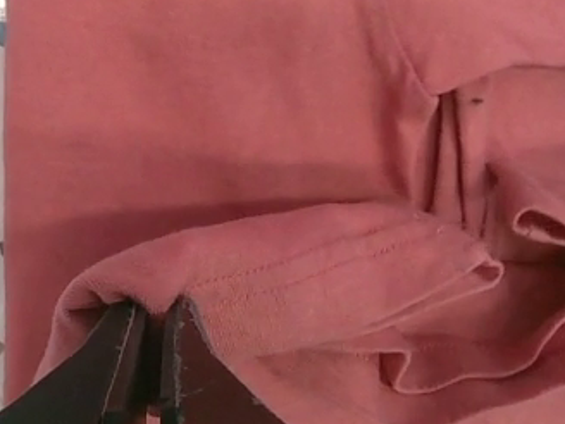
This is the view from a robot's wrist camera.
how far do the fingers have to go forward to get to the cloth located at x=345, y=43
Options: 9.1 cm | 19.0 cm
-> 9.1 cm
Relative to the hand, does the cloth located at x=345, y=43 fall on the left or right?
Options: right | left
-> right
